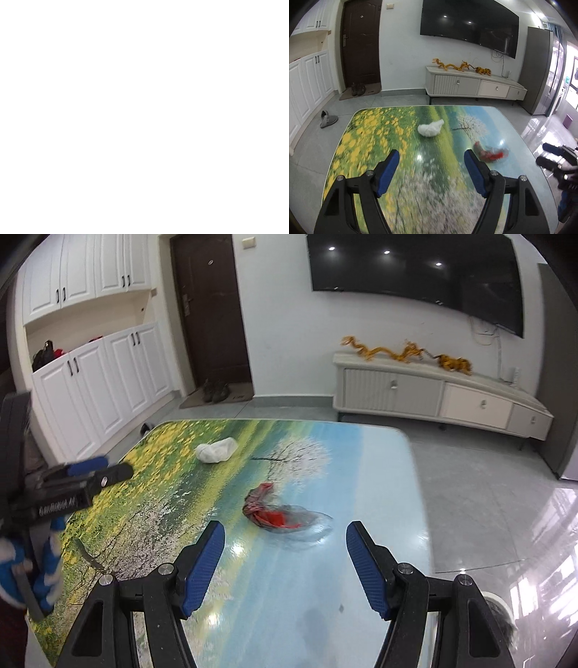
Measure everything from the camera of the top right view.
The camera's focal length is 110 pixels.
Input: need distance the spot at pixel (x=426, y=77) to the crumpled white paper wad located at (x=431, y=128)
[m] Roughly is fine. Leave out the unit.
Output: 1.18
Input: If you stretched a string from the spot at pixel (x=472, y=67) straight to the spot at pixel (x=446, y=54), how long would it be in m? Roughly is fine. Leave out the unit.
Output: 0.37
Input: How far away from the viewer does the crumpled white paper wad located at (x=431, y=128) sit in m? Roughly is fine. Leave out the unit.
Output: 0.26
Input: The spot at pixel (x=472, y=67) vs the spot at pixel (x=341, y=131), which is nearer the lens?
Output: spot at pixel (x=341, y=131)
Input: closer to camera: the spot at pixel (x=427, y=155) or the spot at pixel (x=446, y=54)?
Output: spot at pixel (x=427, y=155)
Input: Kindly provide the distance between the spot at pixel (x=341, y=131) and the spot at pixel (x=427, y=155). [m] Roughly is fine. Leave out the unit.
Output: 1.11
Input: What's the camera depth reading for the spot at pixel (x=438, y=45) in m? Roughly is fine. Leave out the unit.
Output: 1.13
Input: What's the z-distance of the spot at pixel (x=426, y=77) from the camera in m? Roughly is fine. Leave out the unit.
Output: 1.30
